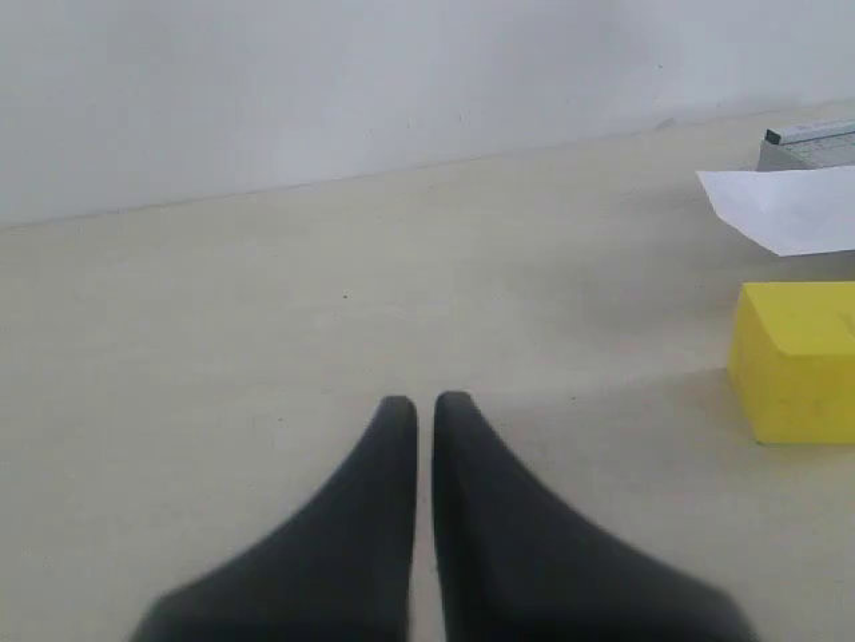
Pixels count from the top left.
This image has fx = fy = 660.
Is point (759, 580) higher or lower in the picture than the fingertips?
lower
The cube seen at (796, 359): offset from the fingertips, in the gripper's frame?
right 6.8in, down 2.6in and forward 7.1in
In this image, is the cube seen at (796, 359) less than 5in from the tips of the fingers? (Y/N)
N
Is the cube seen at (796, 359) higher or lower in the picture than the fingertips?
higher
